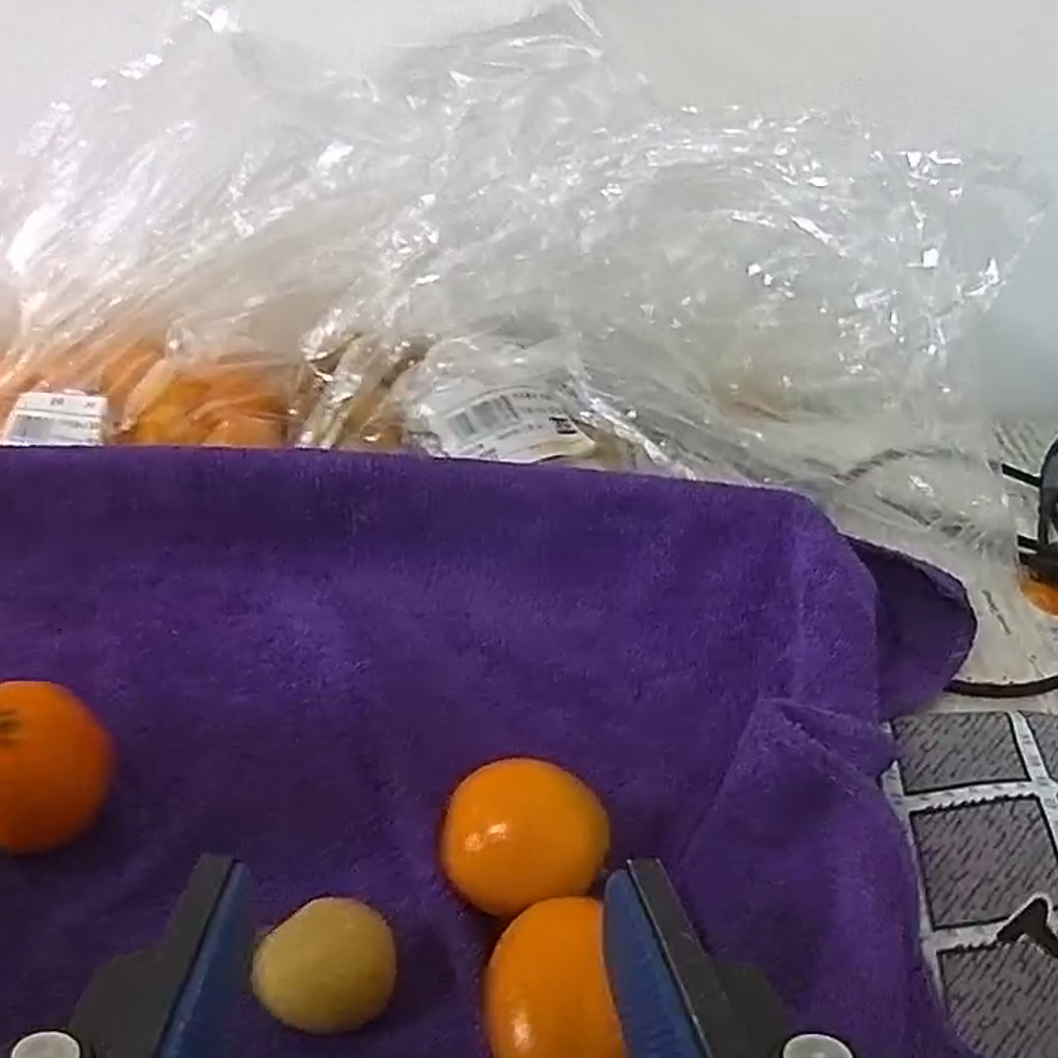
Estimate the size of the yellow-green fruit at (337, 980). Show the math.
Actual size ≈ 2.5 cm
Endpoints: (288, 918), (369, 1020)
Size in the image = √((369 − 288)² + (1020 − 918)²) = 130 px
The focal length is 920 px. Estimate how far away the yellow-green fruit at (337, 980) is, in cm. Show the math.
Depth = focal length × actual size ÷ size in the image = 920 × 2.5 ÷ 130 = 17.7 cm
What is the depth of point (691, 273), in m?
0.30
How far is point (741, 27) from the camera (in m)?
0.30
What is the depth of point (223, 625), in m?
0.27
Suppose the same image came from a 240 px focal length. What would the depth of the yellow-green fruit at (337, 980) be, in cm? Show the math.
Depth = focal length × actual size ÷ size in the image = 240 × 2.5 ÷ 130 = 4.6 cm
